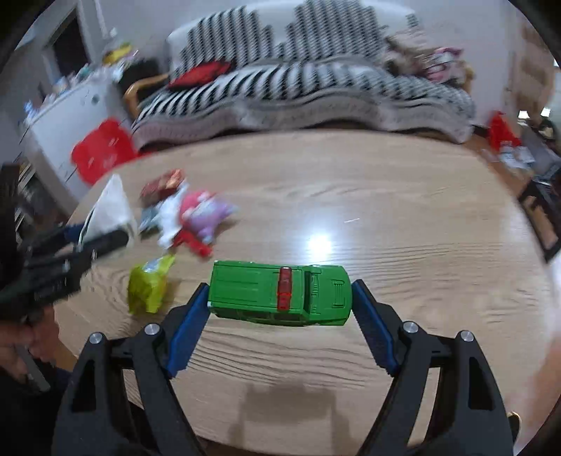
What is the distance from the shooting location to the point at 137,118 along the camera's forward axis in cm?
80.0

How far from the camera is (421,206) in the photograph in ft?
0.92

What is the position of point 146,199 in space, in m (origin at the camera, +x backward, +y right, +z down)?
(-0.351, -0.260, -0.058)

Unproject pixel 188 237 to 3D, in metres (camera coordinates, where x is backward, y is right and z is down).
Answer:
(-0.284, -0.132, 0.011)

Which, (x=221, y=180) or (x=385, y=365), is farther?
(x=221, y=180)

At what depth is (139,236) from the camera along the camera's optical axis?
1.054 feet

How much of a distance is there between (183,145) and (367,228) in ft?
2.98

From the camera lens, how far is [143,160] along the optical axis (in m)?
0.51

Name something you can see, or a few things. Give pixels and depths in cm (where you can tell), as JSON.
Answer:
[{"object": "striped sofa", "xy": [298, 95], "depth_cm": 68.4}, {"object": "yellow-green wrapper", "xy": [149, 284], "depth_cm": 21.0}, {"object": "red stool", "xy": [102, 151]}, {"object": "green toy car", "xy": [281, 295], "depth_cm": 9.9}, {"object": "red strip", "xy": [193, 244], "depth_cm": 28.0}, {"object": "white tissue", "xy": [170, 218], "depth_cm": 28.4}]

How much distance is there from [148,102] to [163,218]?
1.05 meters

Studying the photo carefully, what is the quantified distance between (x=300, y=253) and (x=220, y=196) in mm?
174

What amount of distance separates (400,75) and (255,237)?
0.92m

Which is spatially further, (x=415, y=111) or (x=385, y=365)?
(x=415, y=111)

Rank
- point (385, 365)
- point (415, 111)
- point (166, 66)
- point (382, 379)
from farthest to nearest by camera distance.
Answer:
point (166, 66)
point (415, 111)
point (382, 379)
point (385, 365)

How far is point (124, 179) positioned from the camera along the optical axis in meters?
0.47

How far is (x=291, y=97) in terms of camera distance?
690 mm

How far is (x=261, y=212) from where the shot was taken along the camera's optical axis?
0.31 m

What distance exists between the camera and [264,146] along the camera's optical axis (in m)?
0.43
